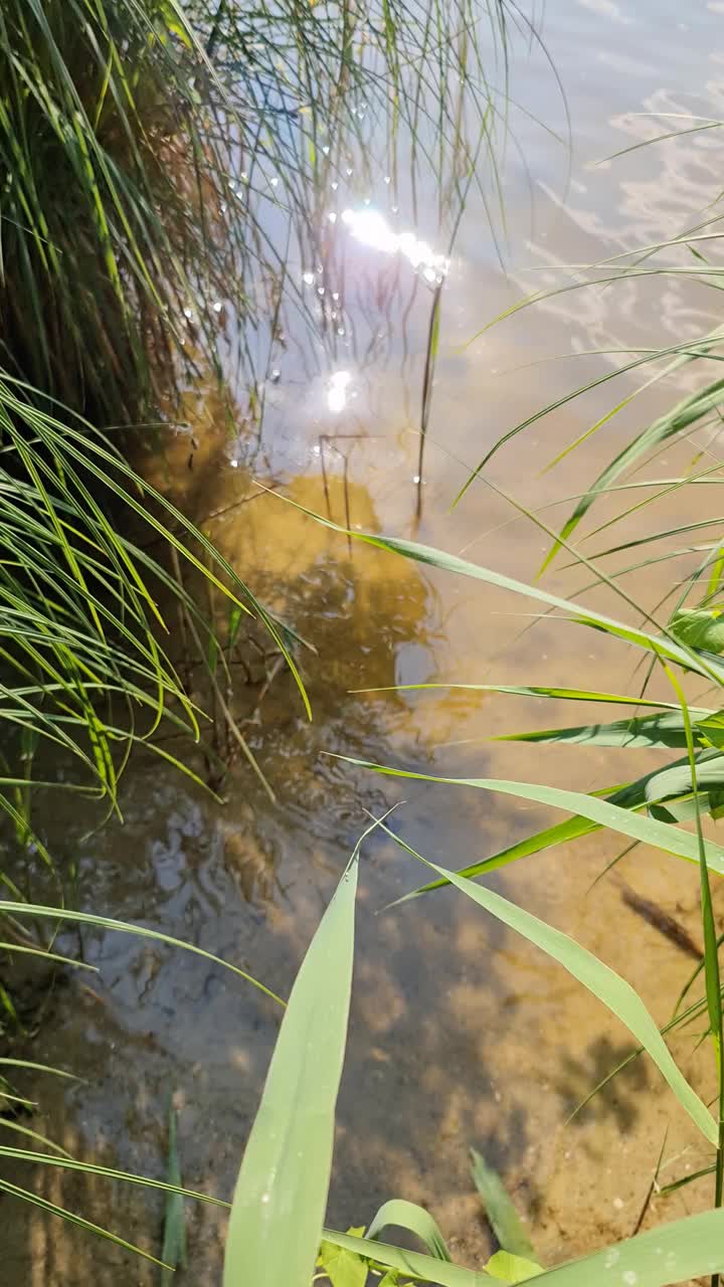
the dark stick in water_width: 2 cm
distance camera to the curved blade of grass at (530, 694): 76 cm
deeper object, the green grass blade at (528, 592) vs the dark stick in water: the dark stick in water
